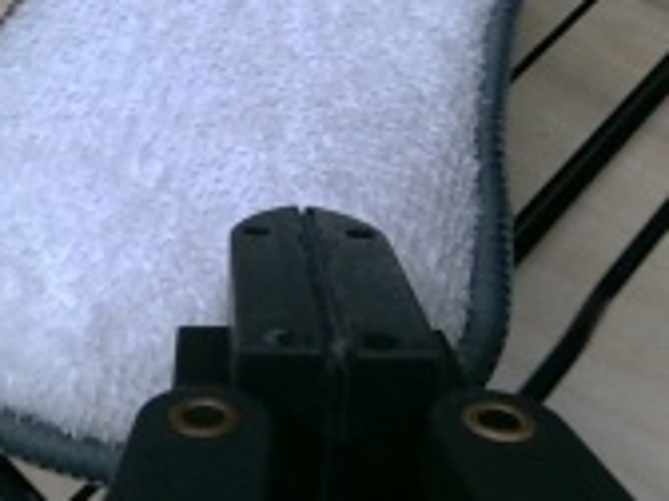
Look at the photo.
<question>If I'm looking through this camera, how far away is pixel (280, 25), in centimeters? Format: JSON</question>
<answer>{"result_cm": 15}</answer>
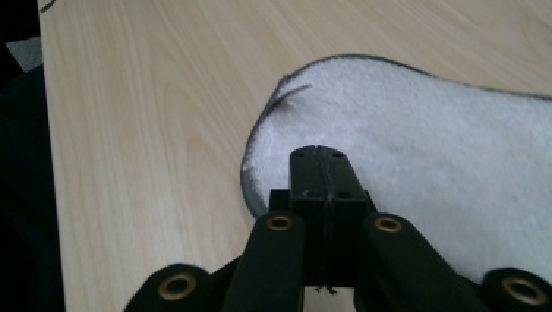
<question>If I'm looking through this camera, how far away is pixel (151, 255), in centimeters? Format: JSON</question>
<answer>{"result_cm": 13}</answer>
